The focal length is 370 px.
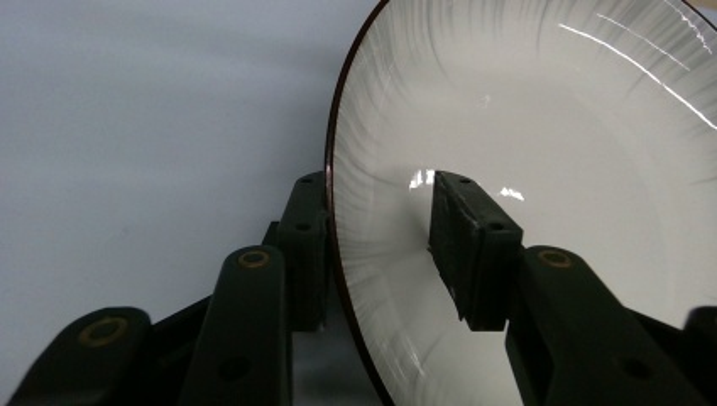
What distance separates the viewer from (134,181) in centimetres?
9.7

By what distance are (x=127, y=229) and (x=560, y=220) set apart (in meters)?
0.136

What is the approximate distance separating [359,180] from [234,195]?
0.120 feet

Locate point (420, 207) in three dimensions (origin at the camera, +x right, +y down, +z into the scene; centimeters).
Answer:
(1.9, 0.1, 11.1)

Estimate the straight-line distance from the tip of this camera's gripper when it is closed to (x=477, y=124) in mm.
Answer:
45

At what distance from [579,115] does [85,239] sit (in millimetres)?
169

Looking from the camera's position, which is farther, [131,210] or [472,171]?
[472,171]

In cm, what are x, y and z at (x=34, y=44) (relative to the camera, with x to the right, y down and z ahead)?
(-8.7, -4.2, 9.8)

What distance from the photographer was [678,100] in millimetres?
147

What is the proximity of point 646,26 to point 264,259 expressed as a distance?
6.59 inches

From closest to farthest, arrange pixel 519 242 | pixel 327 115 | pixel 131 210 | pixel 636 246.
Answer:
1. pixel 519 242
2. pixel 131 210
3. pixel 327 115
4. pixel 636 246

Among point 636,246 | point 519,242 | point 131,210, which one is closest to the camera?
point 519,242

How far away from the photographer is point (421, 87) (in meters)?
0.117

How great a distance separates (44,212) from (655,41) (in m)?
0.211

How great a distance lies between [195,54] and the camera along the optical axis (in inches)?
4.39

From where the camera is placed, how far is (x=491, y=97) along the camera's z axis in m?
0.131

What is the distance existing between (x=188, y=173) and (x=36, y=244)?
1.49 inches

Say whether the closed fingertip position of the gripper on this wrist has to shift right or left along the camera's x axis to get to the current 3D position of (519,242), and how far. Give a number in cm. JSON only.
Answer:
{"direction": "right", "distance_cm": 2.2}

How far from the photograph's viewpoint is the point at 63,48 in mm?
100

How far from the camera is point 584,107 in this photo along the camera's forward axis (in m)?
0.144

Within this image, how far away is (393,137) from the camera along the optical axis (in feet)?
0.360

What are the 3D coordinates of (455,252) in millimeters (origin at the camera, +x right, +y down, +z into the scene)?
(22, 11, 83)

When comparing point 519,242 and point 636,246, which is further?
point 636,246

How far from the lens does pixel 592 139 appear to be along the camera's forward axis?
0.470ft

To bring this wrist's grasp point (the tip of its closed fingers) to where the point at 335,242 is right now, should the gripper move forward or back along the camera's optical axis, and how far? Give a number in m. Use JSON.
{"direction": "back", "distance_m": 0.040}

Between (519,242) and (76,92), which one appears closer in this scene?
(519,242)

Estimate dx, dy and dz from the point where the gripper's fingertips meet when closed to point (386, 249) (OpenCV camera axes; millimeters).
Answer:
(-2, 11, -7)
